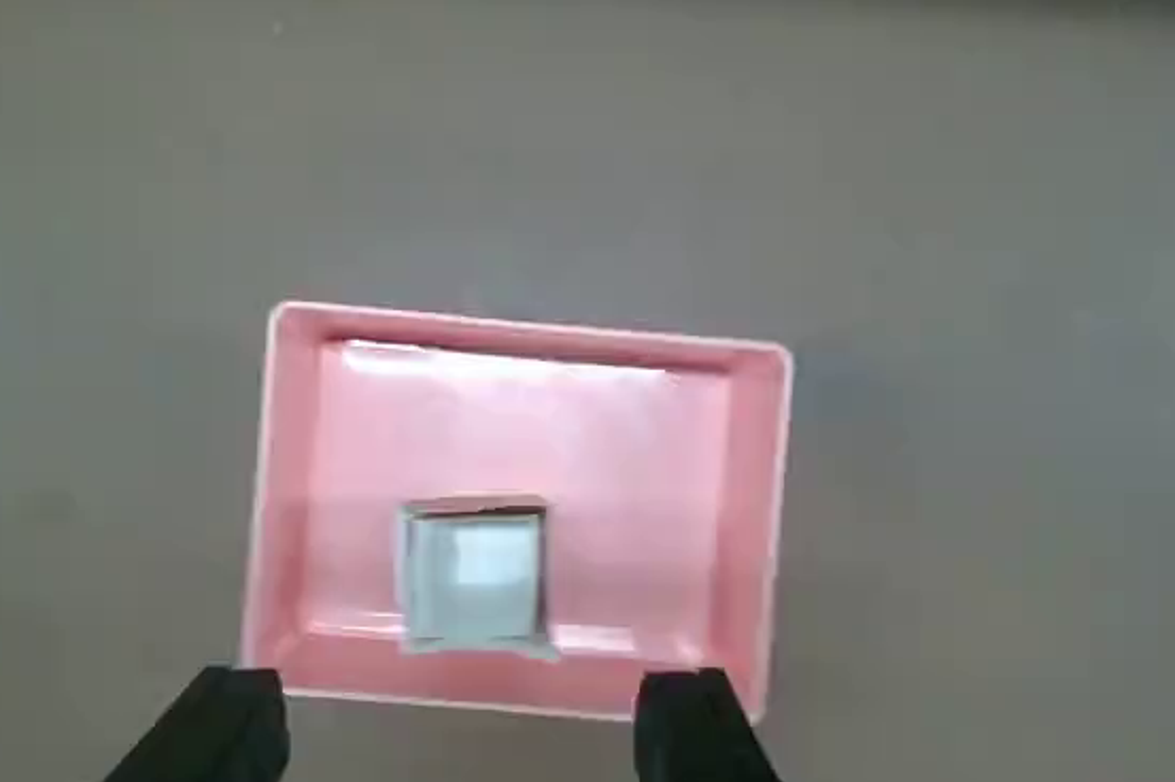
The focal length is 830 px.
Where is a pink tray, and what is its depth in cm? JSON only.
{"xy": [302, 530], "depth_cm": 58.9}
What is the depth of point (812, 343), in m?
0.60
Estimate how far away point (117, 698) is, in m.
0.60
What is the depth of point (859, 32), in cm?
60.1
